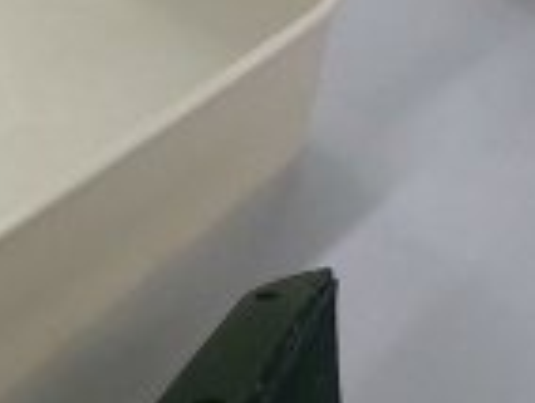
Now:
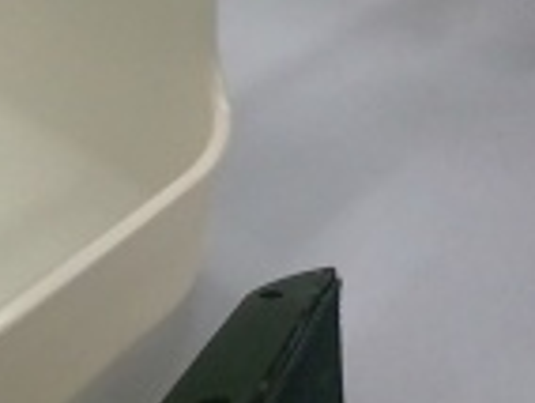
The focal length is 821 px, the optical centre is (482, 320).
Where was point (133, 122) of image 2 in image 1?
out of view
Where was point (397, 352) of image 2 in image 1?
[490, 219]
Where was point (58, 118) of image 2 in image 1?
out of view
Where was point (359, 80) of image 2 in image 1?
out of view
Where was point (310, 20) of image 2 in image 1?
out of view
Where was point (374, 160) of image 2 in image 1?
[464, 48]
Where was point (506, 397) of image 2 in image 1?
out of view
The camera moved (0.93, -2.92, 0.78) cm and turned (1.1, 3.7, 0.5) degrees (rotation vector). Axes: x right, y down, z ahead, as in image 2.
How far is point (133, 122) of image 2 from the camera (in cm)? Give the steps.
Match in image 1: out of view, so can't triangulate
Estimated depth ≈ 17.9 cm
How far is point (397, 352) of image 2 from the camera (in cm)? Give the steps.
Match in image 1: (490, 219)
Lens distortion: small
With the camera's turn undone = (490, 219) rotated by (-1.1, -3.7, -0.5) degrees = (436, 235)
Shift in y = 235 - 352 = -117 px
Pixels from centre = 235 - 320 = -85 px
Depth = (focal length × move down - pixels from centre × move ahead) / shift = (821 × (-2.92) - (-85) × 0.78) / (-117) = (-2397.32 - (-66.3)) / (-117) = -2331.02 / (-117) = 19.9 cm
